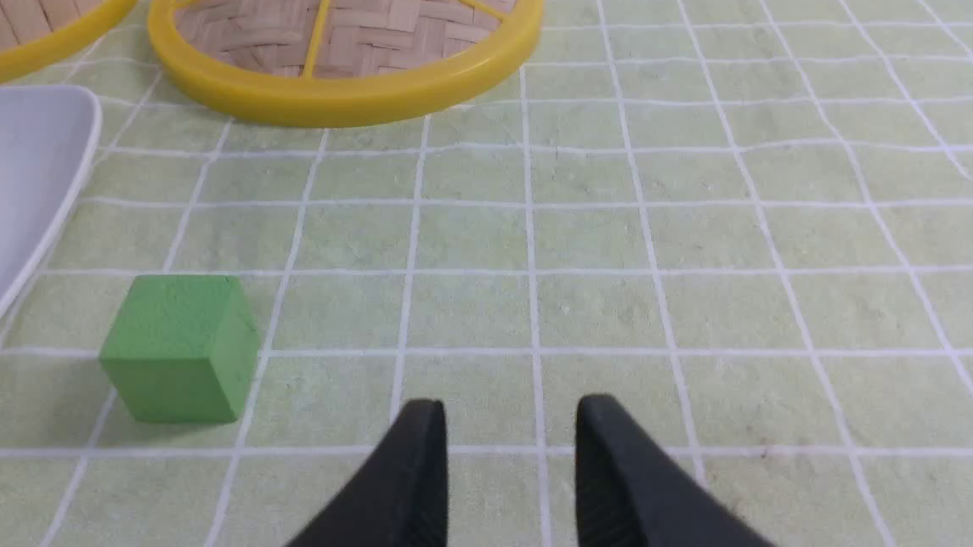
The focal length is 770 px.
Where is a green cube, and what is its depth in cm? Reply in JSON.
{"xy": [173, 347], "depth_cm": 22.2}
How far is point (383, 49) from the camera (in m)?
0.365
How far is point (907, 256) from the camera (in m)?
0.288
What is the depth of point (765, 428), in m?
0.236
